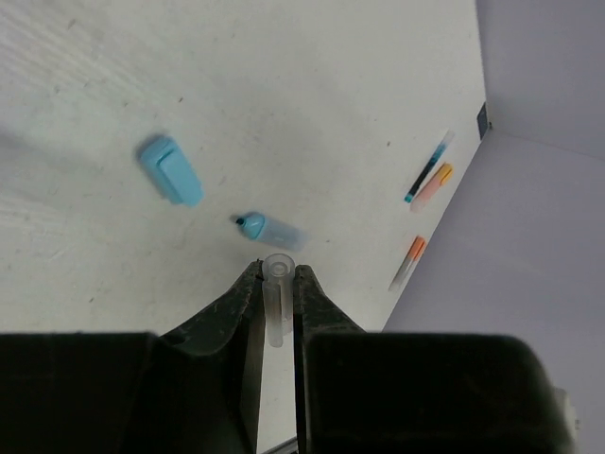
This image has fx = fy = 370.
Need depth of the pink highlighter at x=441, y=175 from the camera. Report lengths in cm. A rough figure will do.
It's roughly 63 centimetres from the lens.
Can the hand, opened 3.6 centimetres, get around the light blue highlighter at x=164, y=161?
yep
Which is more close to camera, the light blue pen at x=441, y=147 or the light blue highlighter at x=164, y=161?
The light blue highlighter is in front.
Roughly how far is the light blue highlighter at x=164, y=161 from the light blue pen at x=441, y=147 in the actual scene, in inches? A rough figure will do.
Around 20 inches.
